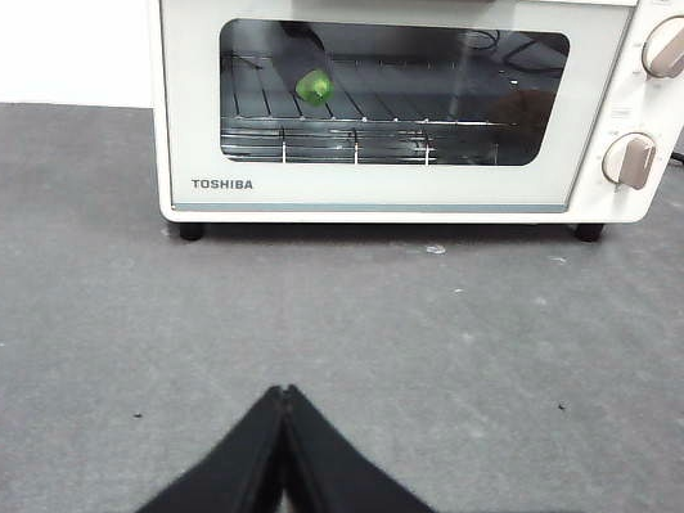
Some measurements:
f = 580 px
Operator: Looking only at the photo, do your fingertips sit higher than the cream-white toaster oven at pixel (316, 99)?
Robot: No.
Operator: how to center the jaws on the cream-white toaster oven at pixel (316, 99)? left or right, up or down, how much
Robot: 0.9 in right; 2.1 in up.
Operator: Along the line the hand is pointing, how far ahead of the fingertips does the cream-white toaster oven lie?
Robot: 11.0 in.
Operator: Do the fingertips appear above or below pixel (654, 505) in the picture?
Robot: Above.
